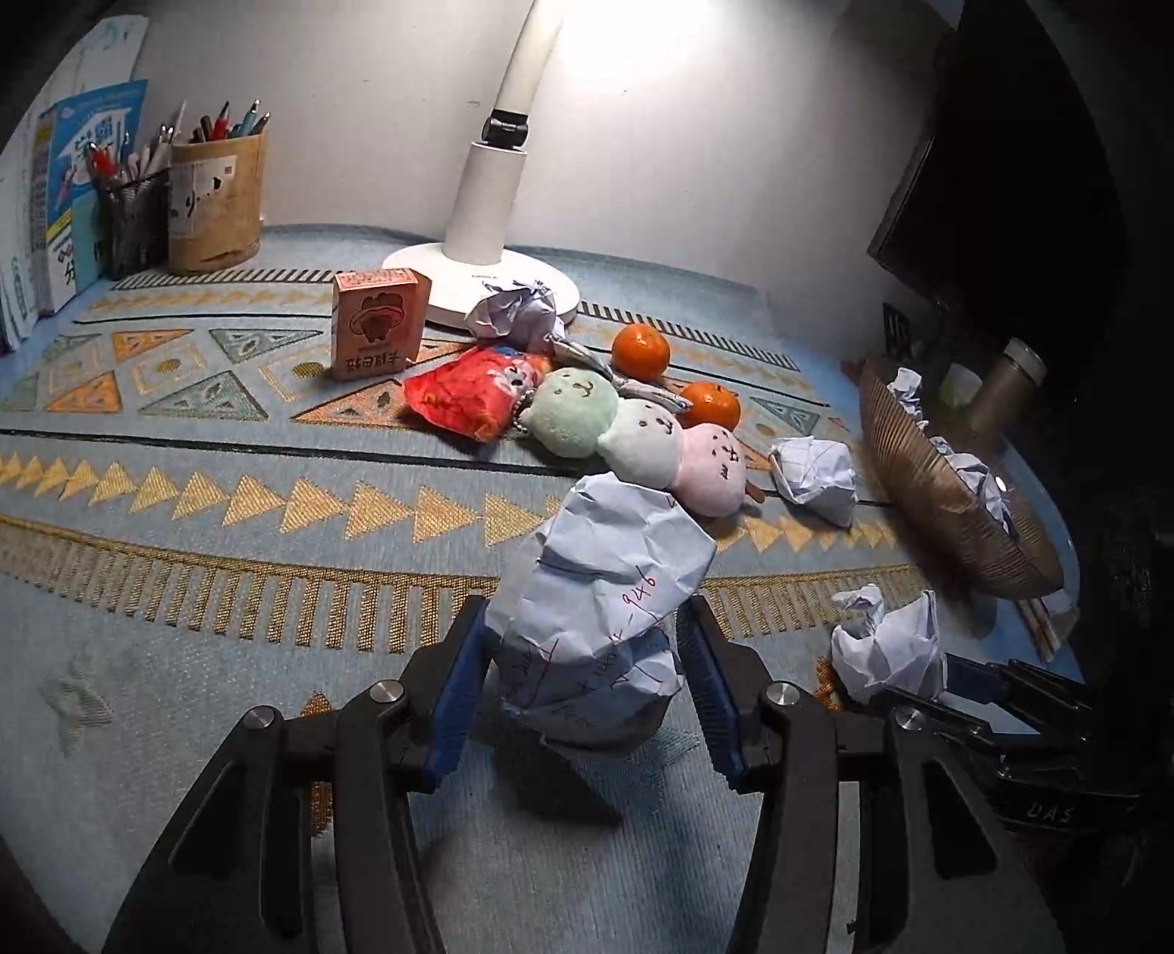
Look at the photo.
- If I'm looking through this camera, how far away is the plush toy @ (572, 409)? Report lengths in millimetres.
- Roughly 204 millimetres.
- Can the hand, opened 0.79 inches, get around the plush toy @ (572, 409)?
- no
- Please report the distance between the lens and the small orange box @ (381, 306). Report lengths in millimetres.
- Depth: 190 millimetres.
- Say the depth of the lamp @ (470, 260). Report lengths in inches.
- I'd say 12.8 inches.
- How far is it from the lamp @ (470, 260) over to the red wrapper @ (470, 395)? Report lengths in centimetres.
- 19.6 centimetres
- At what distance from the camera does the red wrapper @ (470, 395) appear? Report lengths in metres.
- 0.199 metres from the camera.
